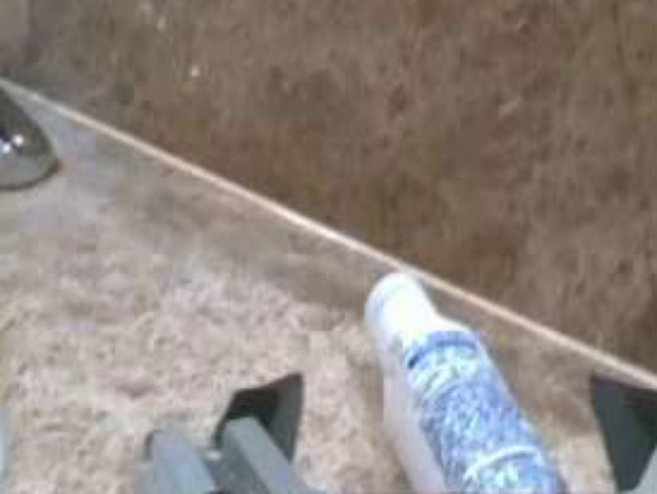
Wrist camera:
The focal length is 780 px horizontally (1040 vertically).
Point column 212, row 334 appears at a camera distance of 32.0 cm.
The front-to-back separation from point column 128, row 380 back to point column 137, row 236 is 7.6 cm.
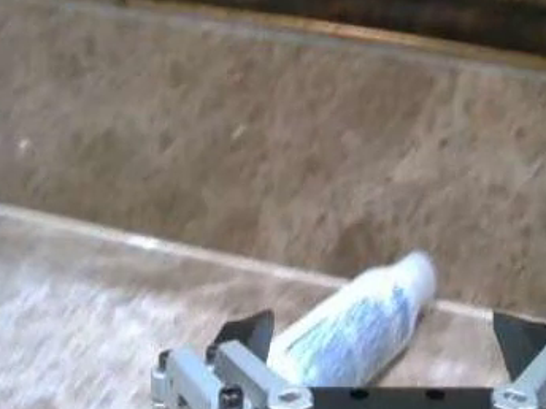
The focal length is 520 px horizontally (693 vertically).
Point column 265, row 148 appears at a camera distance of 34.5 cm.
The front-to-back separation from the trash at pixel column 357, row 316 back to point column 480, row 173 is 4.8 cm.
